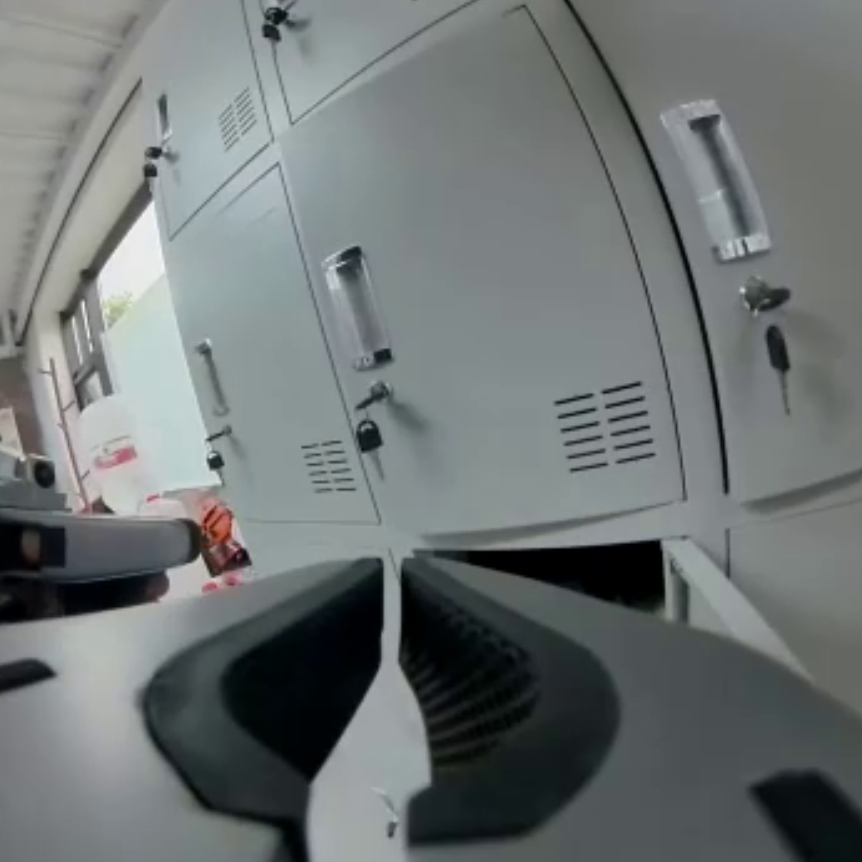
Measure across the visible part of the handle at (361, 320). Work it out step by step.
Real span ≈ 11.0 cm
Endpoints: (340, 252), (375, 366)
Span in pixels = √((375 − 340)² + (366 − 252)²) = 119 px
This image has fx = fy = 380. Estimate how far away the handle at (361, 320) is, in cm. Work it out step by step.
Distance = focal length × real span ÷ span in pixels = 380 × 11.0 ÷ 119 = 35.1 cm
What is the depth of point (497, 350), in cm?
28.5
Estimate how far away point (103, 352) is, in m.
2.66
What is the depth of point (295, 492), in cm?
45.6
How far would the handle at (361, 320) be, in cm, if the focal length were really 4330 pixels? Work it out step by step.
Distance = focal length × real span ÷ span in pixels = 4330 × 11.0 ÷ 119 = 400.3 cm
